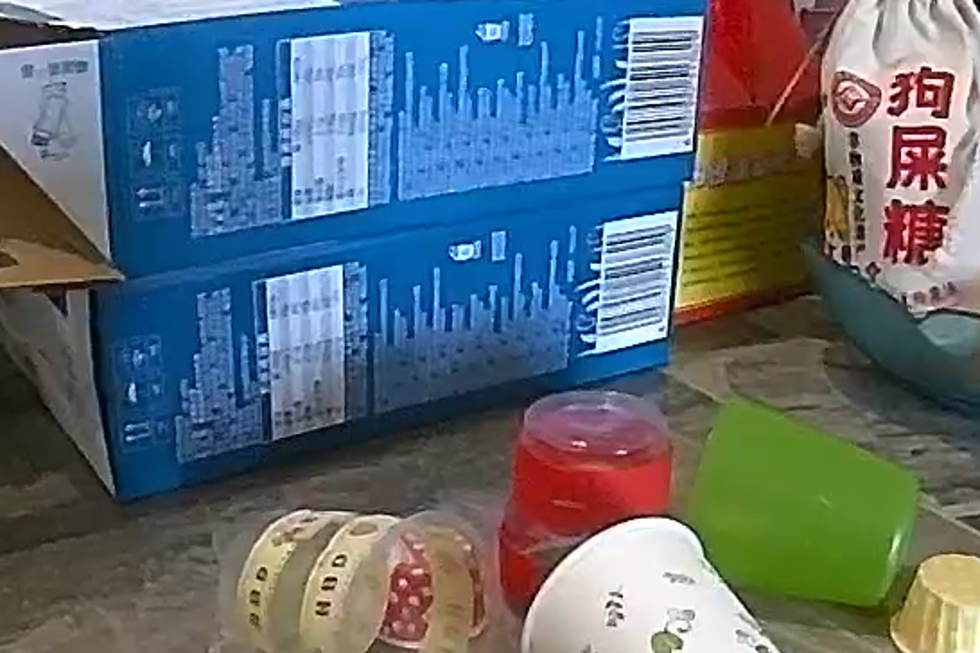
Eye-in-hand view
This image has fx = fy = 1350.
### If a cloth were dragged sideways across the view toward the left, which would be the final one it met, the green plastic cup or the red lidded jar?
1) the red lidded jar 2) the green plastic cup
1

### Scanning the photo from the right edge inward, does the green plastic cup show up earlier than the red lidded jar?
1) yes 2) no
1

